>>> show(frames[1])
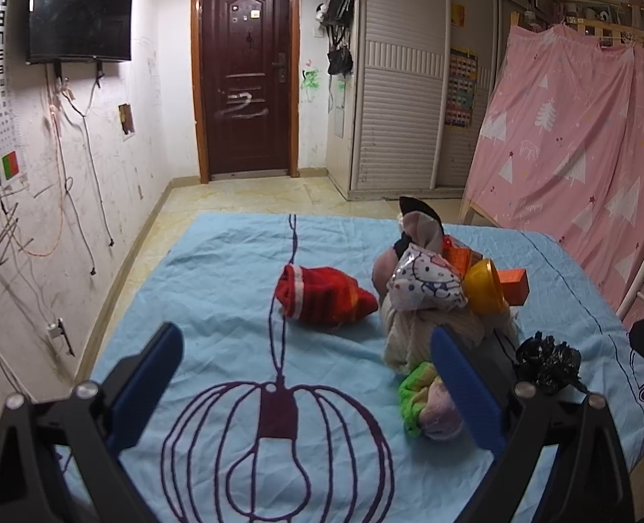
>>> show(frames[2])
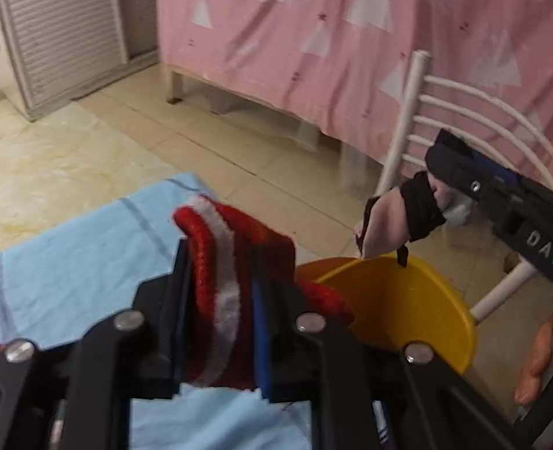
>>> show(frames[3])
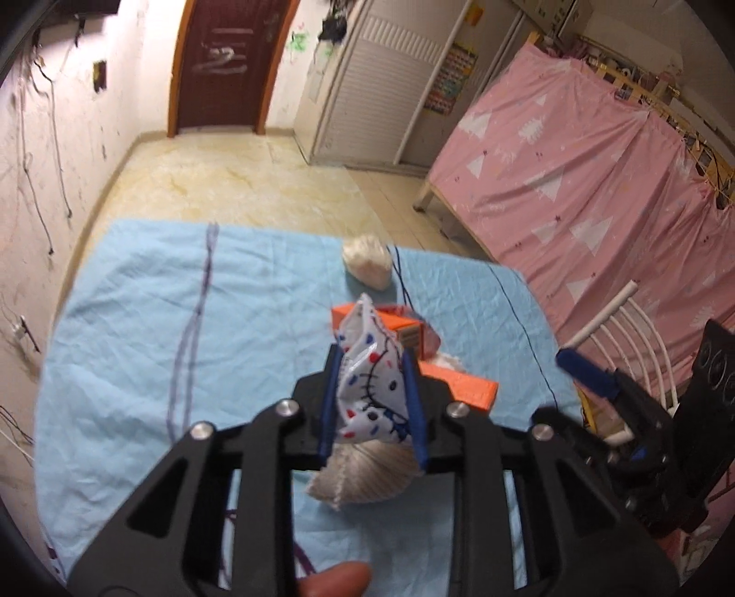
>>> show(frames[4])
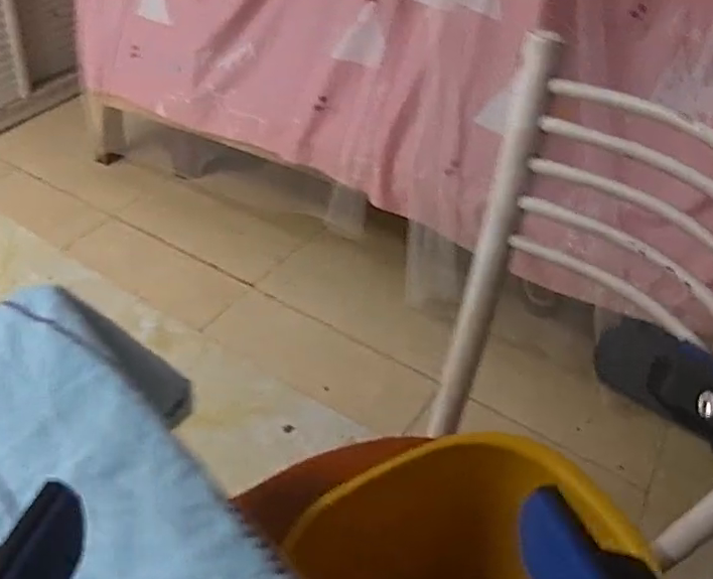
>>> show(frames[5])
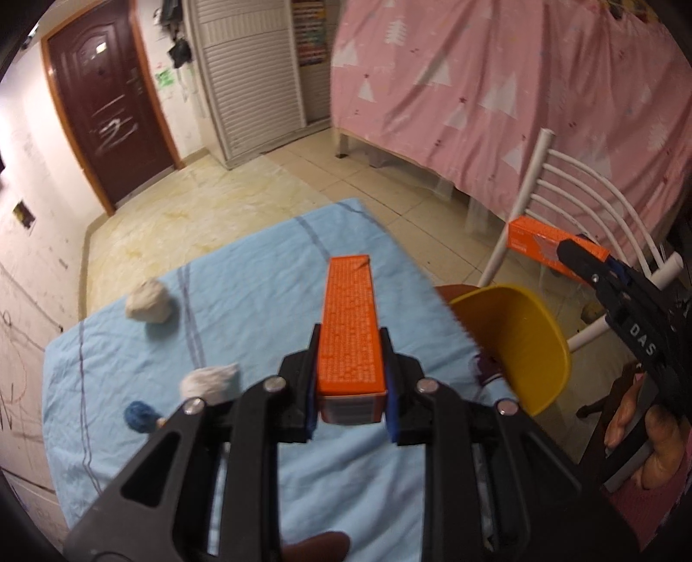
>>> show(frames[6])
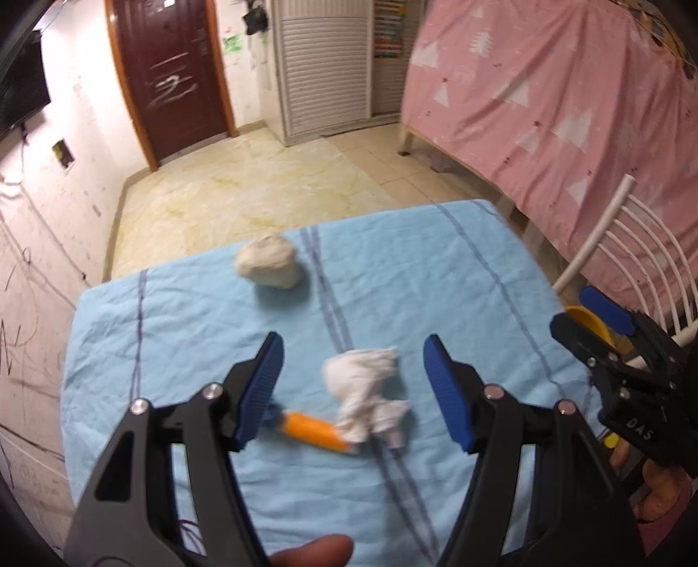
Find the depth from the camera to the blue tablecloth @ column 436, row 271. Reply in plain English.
Roughly 25.9 centimetres.
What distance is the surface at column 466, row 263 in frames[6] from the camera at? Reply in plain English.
I'd say 26.5 centimetres.
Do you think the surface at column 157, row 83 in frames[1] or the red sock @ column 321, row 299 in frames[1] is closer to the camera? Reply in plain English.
The red sock @ column 321, row 299 in frames[1], I think.
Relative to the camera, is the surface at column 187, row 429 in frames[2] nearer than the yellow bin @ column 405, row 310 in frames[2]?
yes
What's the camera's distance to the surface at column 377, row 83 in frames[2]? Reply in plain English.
The depth is 118.2 centimetres.
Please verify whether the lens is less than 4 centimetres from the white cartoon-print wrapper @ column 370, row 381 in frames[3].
no
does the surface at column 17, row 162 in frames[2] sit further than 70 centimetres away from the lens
yes
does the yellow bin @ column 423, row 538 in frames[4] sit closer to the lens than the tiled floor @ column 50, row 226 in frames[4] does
yes
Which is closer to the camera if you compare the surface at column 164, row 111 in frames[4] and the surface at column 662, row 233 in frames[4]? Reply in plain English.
That would be the surface at column 662, row 233 in frames[4].
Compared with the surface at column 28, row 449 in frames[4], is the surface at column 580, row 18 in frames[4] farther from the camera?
yes
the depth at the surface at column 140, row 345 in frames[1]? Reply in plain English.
21.1 centimetres or so.
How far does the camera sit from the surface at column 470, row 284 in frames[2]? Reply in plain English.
Around 120.3 centimetres.
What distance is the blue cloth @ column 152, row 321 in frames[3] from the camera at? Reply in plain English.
17.7 centimetres or so.
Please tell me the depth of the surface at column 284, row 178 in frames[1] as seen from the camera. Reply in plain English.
267.7 centimetres.
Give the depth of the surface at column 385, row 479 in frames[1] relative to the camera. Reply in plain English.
Somewhere near 14.3 centimetres.
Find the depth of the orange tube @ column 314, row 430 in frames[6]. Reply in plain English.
15.8 centimetres.
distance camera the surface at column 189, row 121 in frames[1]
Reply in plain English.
I'd say 219.7 centimetres.
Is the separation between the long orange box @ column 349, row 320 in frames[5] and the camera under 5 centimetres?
no
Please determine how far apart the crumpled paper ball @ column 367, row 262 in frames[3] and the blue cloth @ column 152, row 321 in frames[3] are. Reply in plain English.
Just about 19.9 centimetres.
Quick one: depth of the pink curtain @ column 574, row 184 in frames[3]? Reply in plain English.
It's 110.2 centimetres away.
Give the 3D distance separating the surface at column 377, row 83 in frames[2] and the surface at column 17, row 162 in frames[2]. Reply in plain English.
Roughly 173.1 centimetres in a straight line.
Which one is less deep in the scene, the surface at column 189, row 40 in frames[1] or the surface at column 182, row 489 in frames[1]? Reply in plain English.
It looks like the surface at column 182, row 489 in frames[1] is nearer.
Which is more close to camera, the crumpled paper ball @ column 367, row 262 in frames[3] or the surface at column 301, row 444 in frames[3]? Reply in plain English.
The surface at column 301, row 444 in frames[3], by the look of it.
